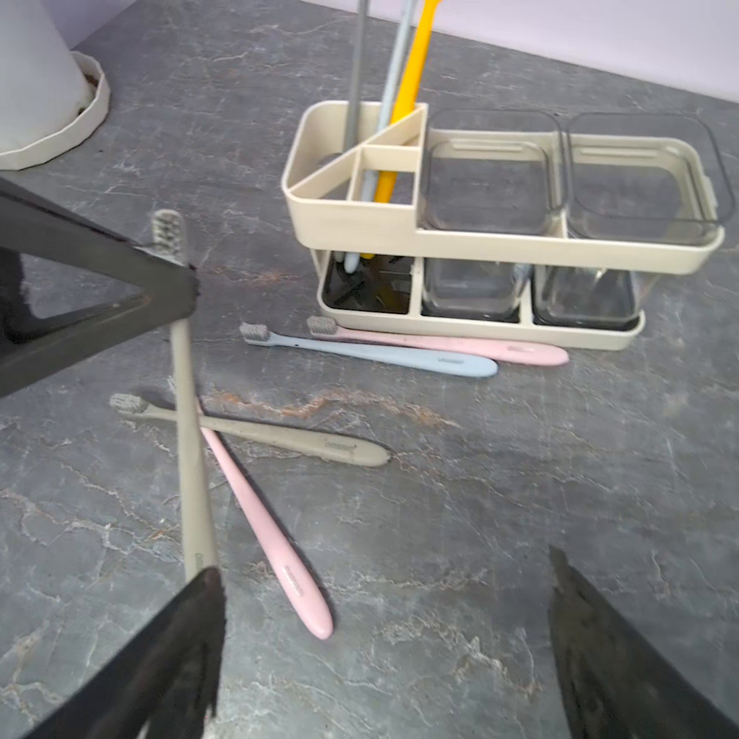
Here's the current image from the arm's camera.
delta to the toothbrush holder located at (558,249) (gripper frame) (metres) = right: 0.091, up: 0.039, forward: 0.159
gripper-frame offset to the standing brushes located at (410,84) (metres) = right: 0.011, up: 0.111, forward: 0.188
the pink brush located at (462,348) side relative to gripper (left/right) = right
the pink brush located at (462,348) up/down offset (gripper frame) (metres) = down: 0.036
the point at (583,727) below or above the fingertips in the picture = below
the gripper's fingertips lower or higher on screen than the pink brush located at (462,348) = lower
